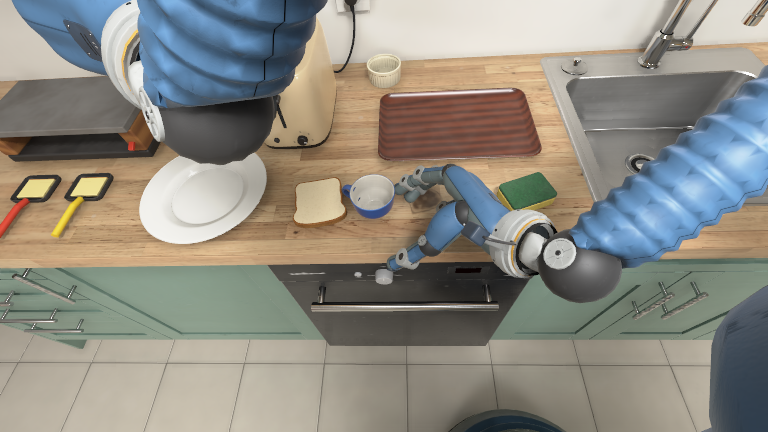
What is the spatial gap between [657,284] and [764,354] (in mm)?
1068

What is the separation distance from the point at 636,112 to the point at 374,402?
1.292 m

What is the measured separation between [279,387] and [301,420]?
15.3 centimetres

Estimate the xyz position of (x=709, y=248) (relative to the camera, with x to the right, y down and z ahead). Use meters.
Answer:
(0.582, 0.058, 0.636)

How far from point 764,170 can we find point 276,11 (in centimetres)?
38.9

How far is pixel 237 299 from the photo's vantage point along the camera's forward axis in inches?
40.38

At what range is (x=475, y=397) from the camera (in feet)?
4.381

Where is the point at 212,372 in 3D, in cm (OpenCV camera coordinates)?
(-69.9, 63.8, 145.0)

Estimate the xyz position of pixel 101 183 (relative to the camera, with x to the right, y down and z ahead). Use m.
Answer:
(-0.645, -0.074, 0.813)

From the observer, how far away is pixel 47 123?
2.575 ft

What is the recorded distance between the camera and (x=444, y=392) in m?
1.352

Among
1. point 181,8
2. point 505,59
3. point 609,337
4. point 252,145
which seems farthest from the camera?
point 609,337

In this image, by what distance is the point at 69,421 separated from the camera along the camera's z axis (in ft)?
4.542

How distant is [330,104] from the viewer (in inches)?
33.69

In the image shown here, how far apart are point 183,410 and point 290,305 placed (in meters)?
0.784

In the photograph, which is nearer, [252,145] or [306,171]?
[252,145]

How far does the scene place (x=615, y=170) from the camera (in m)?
0.959

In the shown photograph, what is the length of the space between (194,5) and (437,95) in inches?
32.31

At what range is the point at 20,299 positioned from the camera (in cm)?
103.6

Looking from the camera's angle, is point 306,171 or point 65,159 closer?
point 306,171

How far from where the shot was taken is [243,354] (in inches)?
58.33

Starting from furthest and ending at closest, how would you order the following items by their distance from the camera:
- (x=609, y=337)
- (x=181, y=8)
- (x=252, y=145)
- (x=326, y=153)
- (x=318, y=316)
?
1. (x=609, y=337)
2. (x=318, y=316)
3. (x=326, y=153)
4. (x=252, y=145)
5. (x=181, y=8)

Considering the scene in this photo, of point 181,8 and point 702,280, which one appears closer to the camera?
point 181,8
